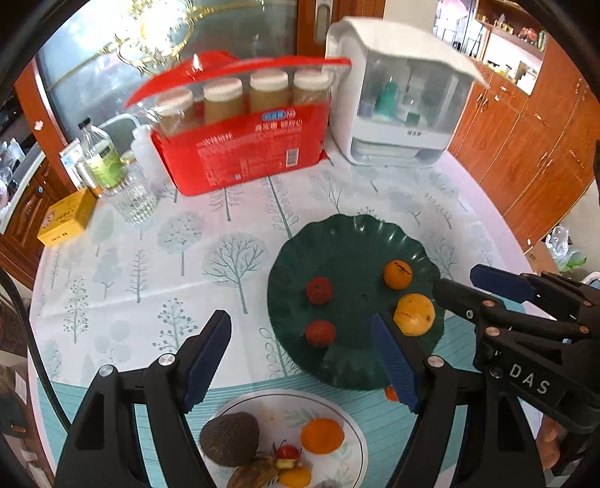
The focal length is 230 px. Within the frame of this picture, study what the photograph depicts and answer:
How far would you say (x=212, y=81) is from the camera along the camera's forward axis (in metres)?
0.229

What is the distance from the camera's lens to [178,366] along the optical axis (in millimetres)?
71

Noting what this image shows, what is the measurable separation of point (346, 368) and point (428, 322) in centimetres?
10.9

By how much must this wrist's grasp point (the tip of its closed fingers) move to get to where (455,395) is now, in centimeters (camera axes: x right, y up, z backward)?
(5.2, -1.2, 7.9)

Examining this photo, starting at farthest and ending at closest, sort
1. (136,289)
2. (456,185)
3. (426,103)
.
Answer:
(456,185)
(426,103)
(136,289)

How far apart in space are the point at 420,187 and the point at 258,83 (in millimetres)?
363

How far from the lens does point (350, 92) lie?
0.310m

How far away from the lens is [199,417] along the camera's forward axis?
0.684ft

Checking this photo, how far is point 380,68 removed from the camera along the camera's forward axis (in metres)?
0.258

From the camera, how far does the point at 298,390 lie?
23.6 cm

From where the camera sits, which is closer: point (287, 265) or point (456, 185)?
point (287, 265)

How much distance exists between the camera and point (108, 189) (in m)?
0.374

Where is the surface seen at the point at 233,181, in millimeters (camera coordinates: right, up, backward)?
(-115, 128, -384)

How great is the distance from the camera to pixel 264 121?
0.963 feet

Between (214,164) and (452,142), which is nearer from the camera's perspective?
(214,164)

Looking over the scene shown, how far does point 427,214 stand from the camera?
1.236 ft

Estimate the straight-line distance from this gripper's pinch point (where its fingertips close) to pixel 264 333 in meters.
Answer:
0.159

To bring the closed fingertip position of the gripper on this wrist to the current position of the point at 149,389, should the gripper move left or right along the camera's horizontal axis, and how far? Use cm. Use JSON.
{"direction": "left", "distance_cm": 5.1}

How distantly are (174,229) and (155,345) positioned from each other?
0.190m

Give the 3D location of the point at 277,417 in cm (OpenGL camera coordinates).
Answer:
(-2.5, -18.8, -21.8)

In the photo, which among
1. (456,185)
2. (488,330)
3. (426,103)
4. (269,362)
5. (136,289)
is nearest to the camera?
(488,330)

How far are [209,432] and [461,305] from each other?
238 mm

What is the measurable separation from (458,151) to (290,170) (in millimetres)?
1995

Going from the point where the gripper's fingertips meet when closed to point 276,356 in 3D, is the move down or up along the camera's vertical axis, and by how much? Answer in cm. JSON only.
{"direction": "down", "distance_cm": 8.8}

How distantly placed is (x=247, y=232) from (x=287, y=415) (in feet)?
0.852

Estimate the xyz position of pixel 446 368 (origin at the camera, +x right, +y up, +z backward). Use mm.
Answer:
(55, -42, -65)
